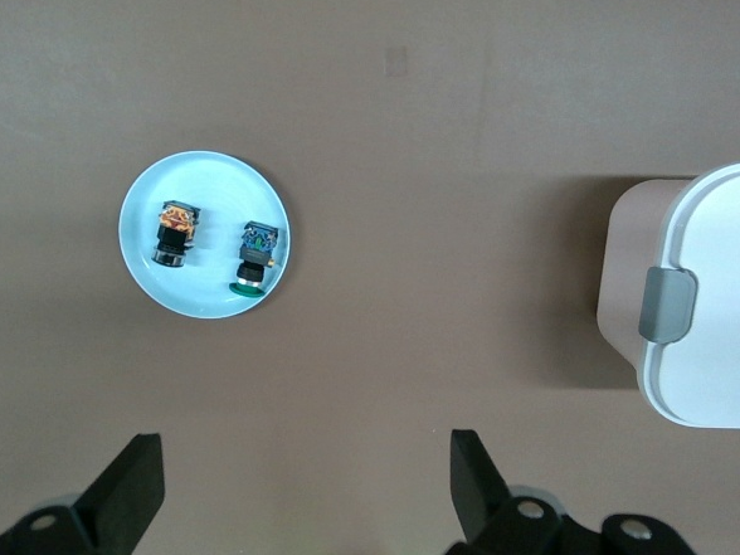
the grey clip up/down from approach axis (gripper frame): 0.1 in up.
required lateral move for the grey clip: Right.
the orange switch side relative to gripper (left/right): Left.
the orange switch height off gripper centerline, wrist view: 2.3 in up.
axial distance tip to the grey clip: 9.7 in.
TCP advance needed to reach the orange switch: 14.1 in.
